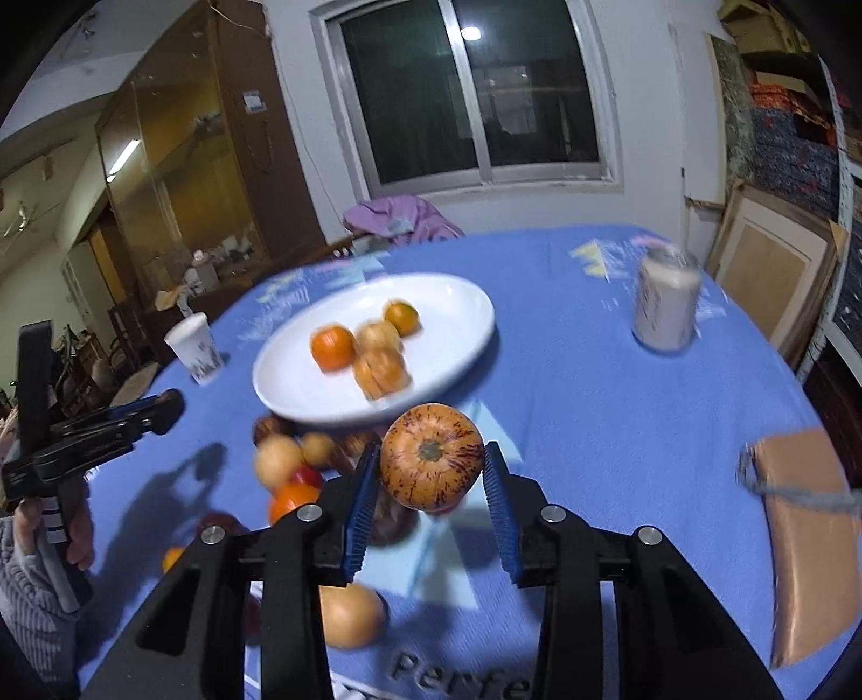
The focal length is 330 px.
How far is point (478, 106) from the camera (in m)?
1.066
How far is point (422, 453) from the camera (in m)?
0.109
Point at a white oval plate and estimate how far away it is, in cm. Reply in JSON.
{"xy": [447, 318], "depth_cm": 36.5}
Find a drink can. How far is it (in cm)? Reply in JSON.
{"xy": [666, 310], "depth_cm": 23.4}
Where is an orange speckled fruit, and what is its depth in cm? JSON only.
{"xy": [431, 464], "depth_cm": 10.7}
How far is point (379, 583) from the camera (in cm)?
16.2
